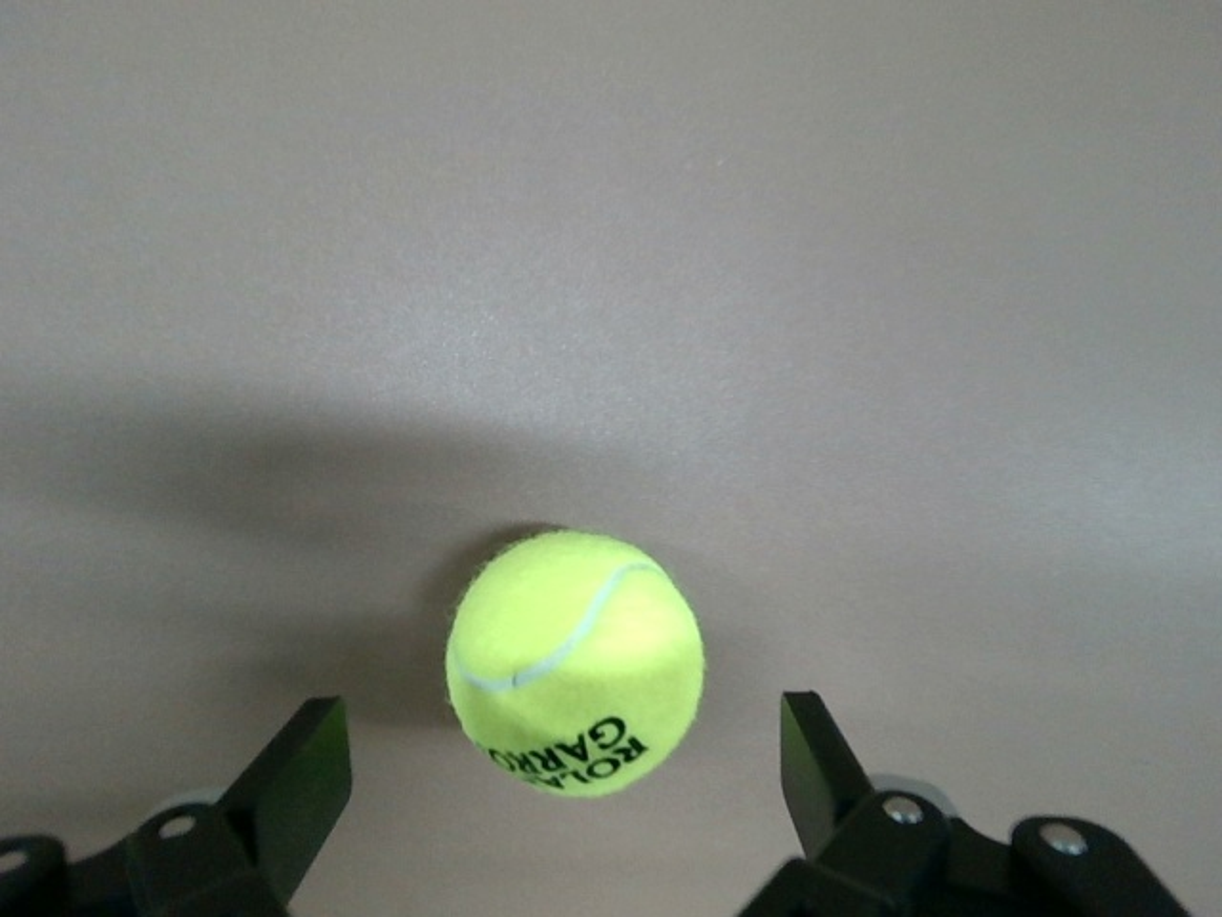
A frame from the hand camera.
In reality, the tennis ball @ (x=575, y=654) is 0.07 meters wide.
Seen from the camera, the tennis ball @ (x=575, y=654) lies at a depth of 0.17 meters.
